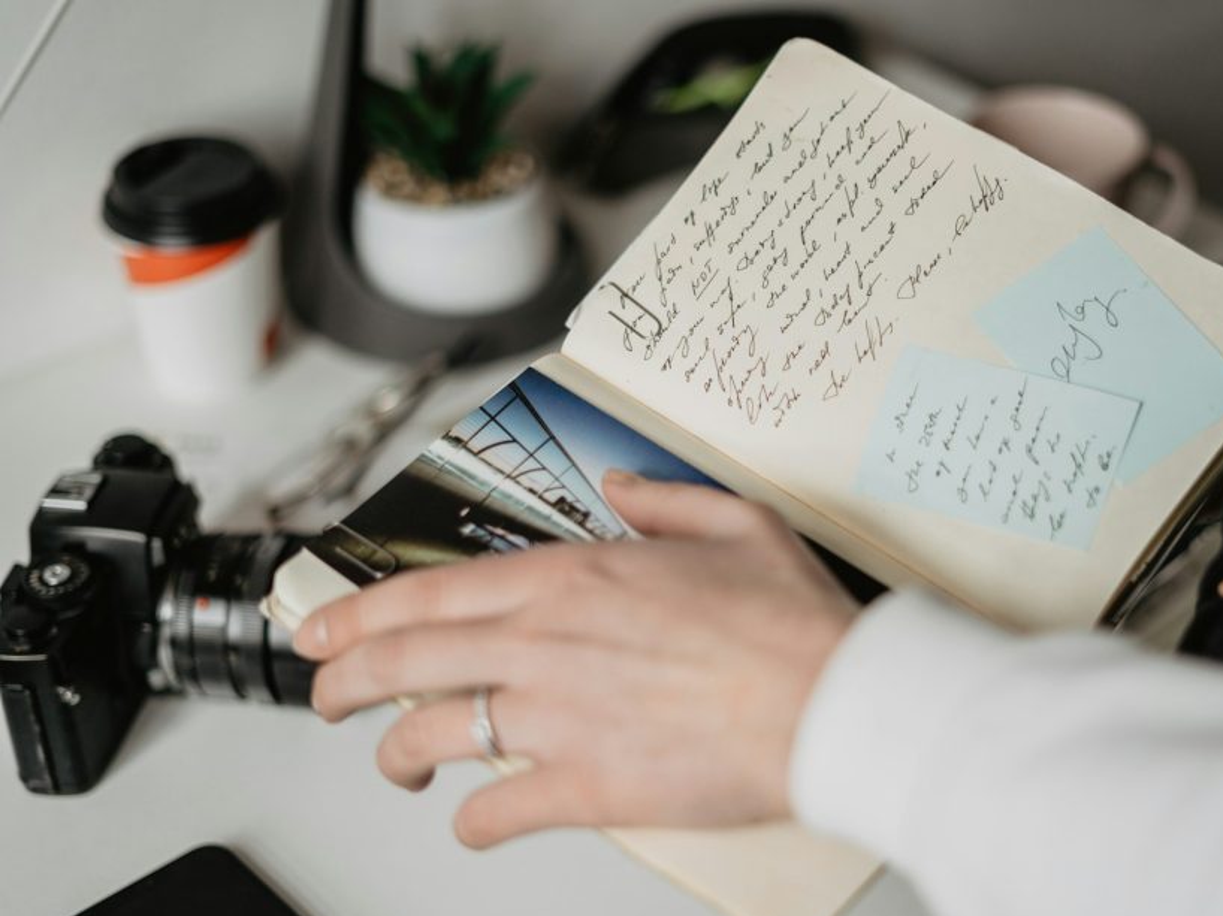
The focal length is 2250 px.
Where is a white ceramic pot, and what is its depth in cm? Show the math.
Position in the image: (456, 248)
Edges: (358, 251), (556, 247)
Size in the image = √((556 - 358)² + (251 - 247)²) = 198 px
Actual size ≈ 8.3 cm
Distance from the camera = focal length × actual size / size in the image = 2250 × 8.3 / 198 = 94.3 cm
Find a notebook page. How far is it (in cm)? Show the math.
Position in the image: (864, 292)
Edges: (667, 205), (1195, 474)
Size in the image = √((1195 - 667)² + (474 - 205)²) = 593 px
Actual size ≈ 18.9 cm
Distance from the camera = focal length × actual size / size in the image = 2250 × 18.9 / 593 = 71.7 cm
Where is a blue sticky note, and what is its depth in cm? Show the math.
Position in the image: (1114, 342)
Edges: (1020, 278), (1219, 417)
Size in the image = √((1219 - 1020)² + (417 - 278)²) = 243 px
Actual size ≈ 7.6 cm
Distance from the camera = focal length × actual size / size in the image = 2250 × 7.6 / 243 = 70.4 cm
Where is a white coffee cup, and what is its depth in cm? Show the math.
Position in the image: (199, 260)
Edges: (181, 138), (217, 398)
Size in the image = √((217 - 181)² + (398 - 138)²) = 262 px
Actual size ≈ 10.4 cm
Distance from the camera = focal length × actual size / size in the image = 2250 × 10.4 / 262 = 89.3 cm
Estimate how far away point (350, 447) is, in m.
0.894
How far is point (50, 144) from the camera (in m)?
0.896
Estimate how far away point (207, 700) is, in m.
0.812
